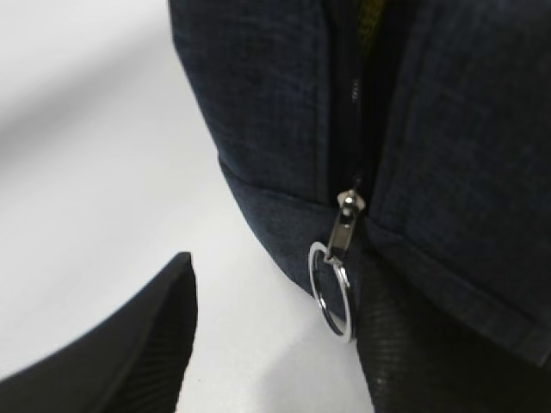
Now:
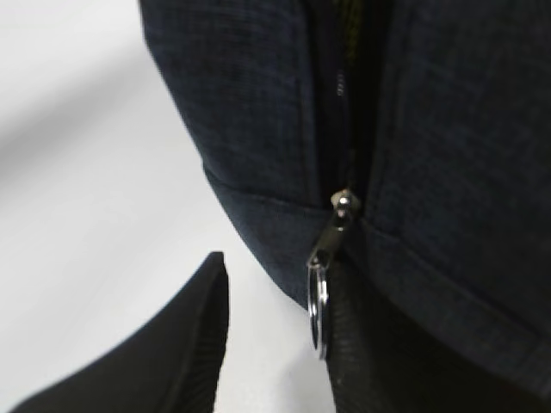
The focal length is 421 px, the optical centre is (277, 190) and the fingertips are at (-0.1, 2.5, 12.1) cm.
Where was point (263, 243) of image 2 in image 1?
[271, 234]
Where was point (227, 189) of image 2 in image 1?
[240, 183]
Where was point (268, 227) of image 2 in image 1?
[276, 220]
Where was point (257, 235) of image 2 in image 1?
[266, 226]
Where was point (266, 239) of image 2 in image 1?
[274, 230]
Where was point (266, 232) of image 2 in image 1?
[274, 224]
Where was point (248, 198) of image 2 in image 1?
[259, 192]
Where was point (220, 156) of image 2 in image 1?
[237, 152]
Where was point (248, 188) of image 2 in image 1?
[260, 183]
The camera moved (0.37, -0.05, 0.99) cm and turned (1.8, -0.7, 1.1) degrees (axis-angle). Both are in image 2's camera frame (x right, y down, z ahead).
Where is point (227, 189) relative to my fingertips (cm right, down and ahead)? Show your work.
In image 1: (240, 183)
Lens distortion: small
With the camera's turn undone = (240, 183) rotated by (-1.8, 0.7, -1.1) degrees = (245, 197)
Parallax in x = 245 - 227 = 18 px
Pixels from centre = 245 - 277 = -32 px
Depth = (focal length · move right - pixels from centre · move ahead) / parallax = (421 · 0.37 - (-32) · 0.99) / 18 = (155.77 - (-31.68)) / 18 = 187.45 / 18 = 10.4 cm
Right of the camera = (x - centre x) · depth / focal length = (227 - 277) · 10.4 / 421 = -1.2 cm
Down from the camera = (y - centre y) · depth / focal length = (189 - 190) · 10.4 / 421 = 0.0 cm
Offset = (right, down, depth) - fingertips = (-1.2, 0.0, 10.4) - (-0.1, 2.5, 12.1) = (-1.1, -2.5, -1.7) cm
Between the fingers? no
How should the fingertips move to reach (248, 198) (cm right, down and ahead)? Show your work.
In image 1: (259, 192)
Lens distortion: small
With the camera's turn undone = (259, 192) rotated by (-1.8, 0.7, -1.1) degrees = (264, 206)
Parallax in x = 264 - 248 = 16 px
Pixels from centre = 264 - 277 = -13 px
Depth = (focal length · move right - pixels from centre · move ahead) / parallax = (421 · 0.37 - (-13) · 0.99) / 16 = (155.77 - (-12.87)) / 16 = 168.64 / 16 = 10.5 cm
Right of the camera = (x - centre x) · depth / focal length = (248 - 277) · 10.5 / 421 = -0.7 cm
Down from the camera = (y - centre y) · depth / focal length = (198 - 190) · 10.5 / 421 = 0.2 cm
Offset = (right, down, depth) - fingertips = (-0.7, 0.2, 10.5) - (-0.1, 2.5, 12.1) = (-0.6, -2.3, -1.6) cm
Between the fingers? no
